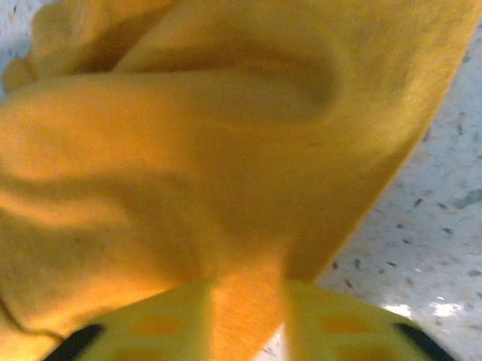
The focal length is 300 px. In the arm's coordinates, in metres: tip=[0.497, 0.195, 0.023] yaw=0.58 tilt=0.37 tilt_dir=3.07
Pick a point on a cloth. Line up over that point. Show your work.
Cloth: at (190, 141)
Spot straight below the gripper: (247, 291)
Error right in the picture ≈ -0.014 m
Error up in the picture ≈ 0.048 m
Picture right, in the arm's axes = (cos(yaw), sin(yaw)) = (cos(0.58), sin(0.58)) = (0.836, 0.548)
Picture up, in the arm's axes = (-sin(yaw), cos(yaw)) = (-0.548, 0.836)
Move = error right × picture right + error up × picture up = -0.014 × (0.836, 0.548) + 0.048 × (-0.548, 0.836) = (-0.038, 0.032) m
Goal = tip + move = (0.497, 0.195) + (-0.038, 0.032) = (0.459, 0.227) m
Distance to move = √((-0.038)² + 0.032²) = 0.050 m
Already lined up (within 0.02 m)? 0.050 ≥ 0.02, so no
